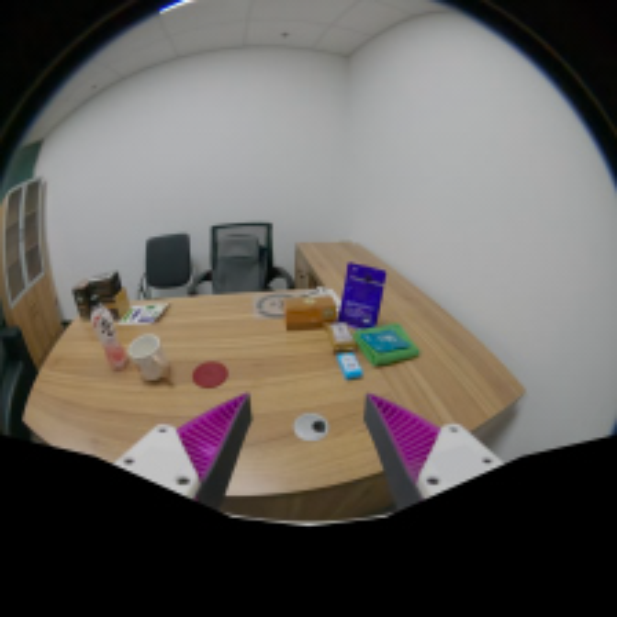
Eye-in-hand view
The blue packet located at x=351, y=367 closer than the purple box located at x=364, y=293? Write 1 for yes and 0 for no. 1
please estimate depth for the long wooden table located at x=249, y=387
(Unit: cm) Around 51.3 centimeters.
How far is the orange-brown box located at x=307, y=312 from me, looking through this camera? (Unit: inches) Around 27.5 inches.
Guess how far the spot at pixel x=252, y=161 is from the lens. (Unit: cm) Around 158.1 centimeters.
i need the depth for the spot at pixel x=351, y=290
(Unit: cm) Around 72.2 centimeters.
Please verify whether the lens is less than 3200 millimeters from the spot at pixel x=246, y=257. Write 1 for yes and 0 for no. 1
